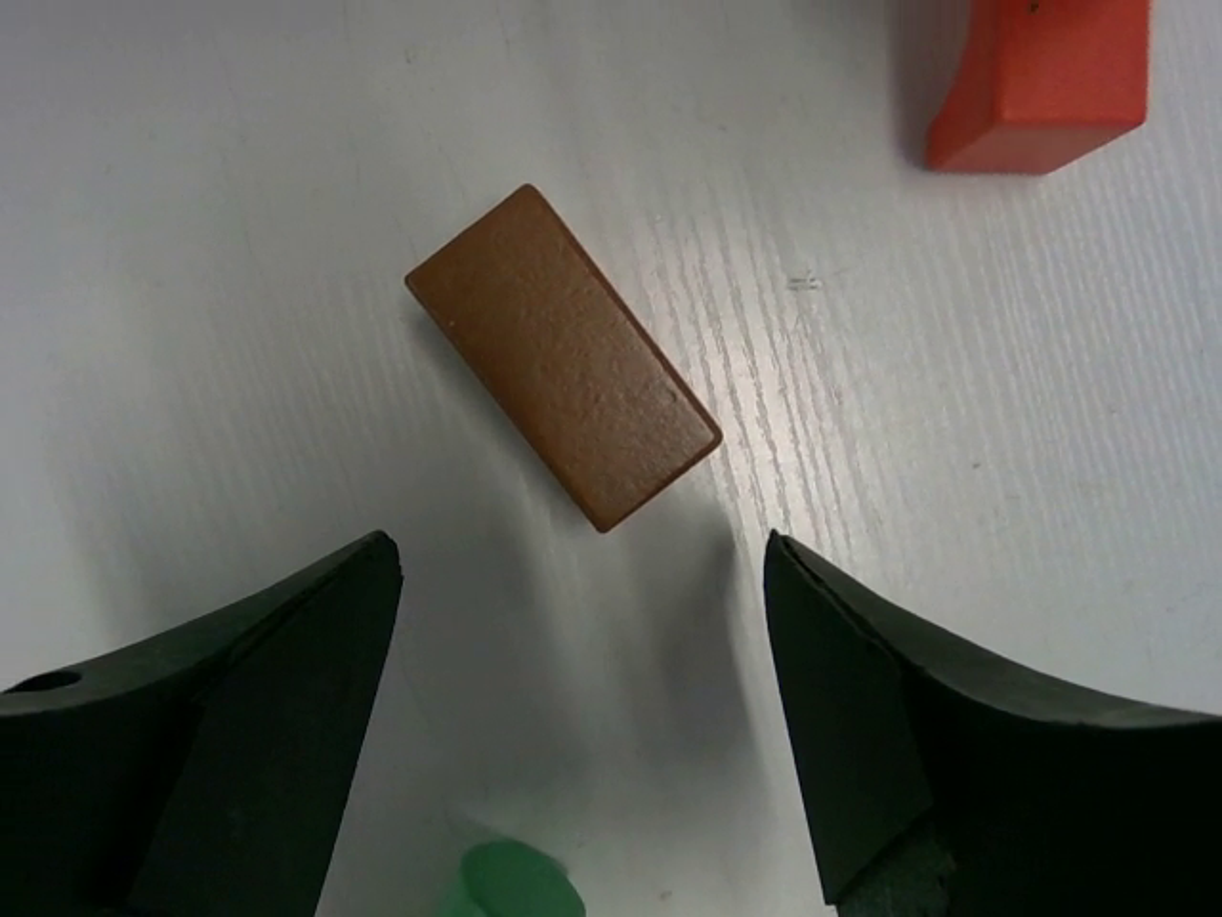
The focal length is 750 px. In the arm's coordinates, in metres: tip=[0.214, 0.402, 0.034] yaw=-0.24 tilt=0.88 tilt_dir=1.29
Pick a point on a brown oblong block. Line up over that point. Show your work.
Brown oblong block: at (564, 352)
Going straight down, the gripper lands at: (578, 543)
Gap right in the picture ≈ -0.003 m
Gap up in the picture ≈ 0.037 m
Picture right, in the arm's axes = (cos(yaw), sin(yaw)) = (cos(-0.24), sin(-0.24)) = (0.971, -0.238)
Picture up, in the arm's axes = (-sin(yaw), cos(yaw)) = (0.238, 0.971)
Move = gap right · picture right + gap up · picture up = -0.003 · (0.971, -0.238) + 0.037 · (0.238, 0.971) = (0.006, 0.037) m
Target = tip + move = (0.214, 0.402) + (0.006, 0.037) = (0.220, 0.439) m
Length of the move = √(0.006² + 0.037²) = 0.037 m
Lined up already (within 0.02 m)? 0.037 ≥ 0.02, so no
